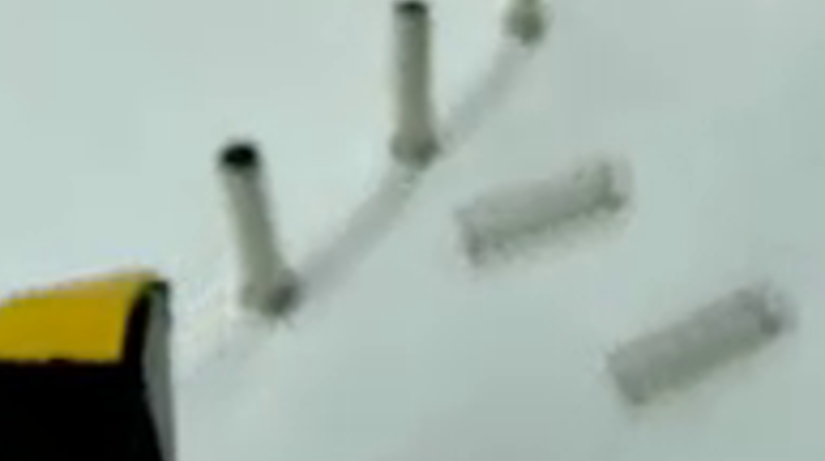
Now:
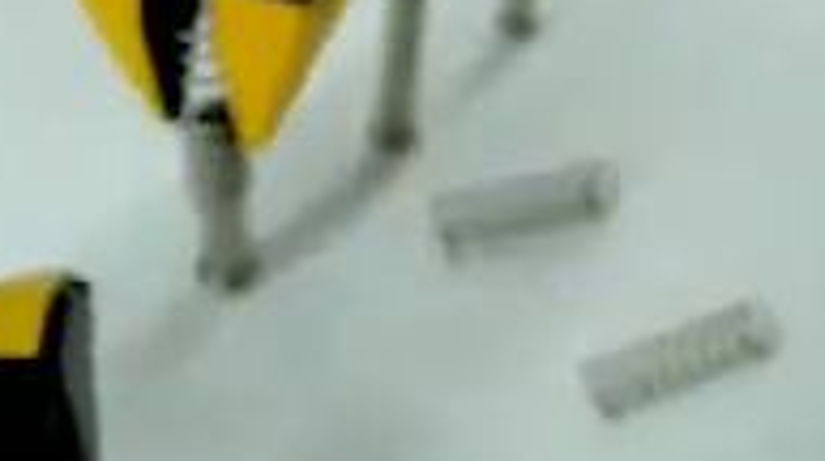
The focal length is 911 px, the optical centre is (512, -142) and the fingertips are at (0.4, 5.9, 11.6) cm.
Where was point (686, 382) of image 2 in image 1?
[707, 363]
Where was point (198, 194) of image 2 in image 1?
[235, 225]
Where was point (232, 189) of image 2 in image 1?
[267, 219]
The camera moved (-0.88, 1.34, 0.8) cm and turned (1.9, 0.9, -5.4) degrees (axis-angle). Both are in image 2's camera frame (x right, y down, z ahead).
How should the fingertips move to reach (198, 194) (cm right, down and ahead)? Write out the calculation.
Match in image 1: (235, 225)
Lens distortion: too large to triangulate
Estimated depth ≈ 19.6 cm
Right of the camera ≈ -7.4 cm
Down from the camera ≈ 8.0 cm
Offset = (right, down, depth) − fingertips = (-7.4, 8.0, 19.6) − (0.4, 5.9, 11.6) = (-7.8, 2.1, 8.0) cm
Is that point where the fingertips would close? no
